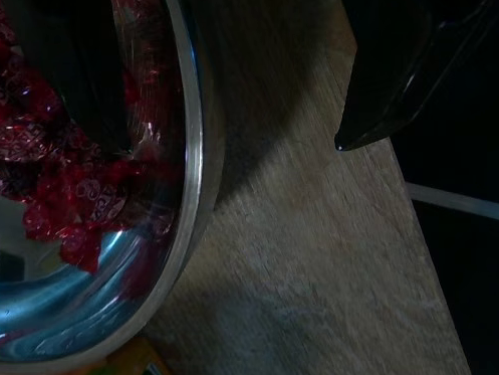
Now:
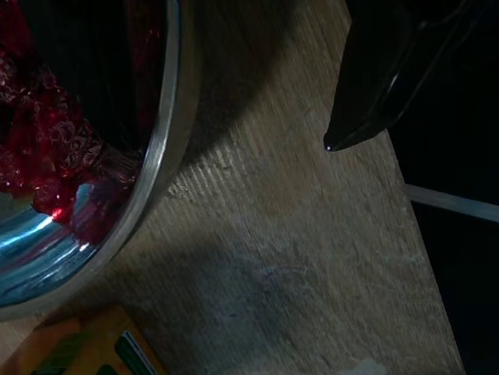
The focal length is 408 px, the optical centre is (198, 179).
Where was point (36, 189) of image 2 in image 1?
moved
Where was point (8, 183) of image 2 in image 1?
moved
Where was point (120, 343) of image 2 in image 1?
moved
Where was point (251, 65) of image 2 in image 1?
moved
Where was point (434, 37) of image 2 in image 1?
on the gripper
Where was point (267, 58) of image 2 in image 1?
moved
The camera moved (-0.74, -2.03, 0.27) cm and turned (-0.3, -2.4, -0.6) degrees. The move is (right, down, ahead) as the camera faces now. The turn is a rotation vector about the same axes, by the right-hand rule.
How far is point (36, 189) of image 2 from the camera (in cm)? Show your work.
In image 1: it moved, so can't triangulate
Depth by eye ~ 14.5 cm
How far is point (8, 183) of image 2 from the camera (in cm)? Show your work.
In image 1: it moved, so can't triangulate
Depth by eye ~ 14.7 cm
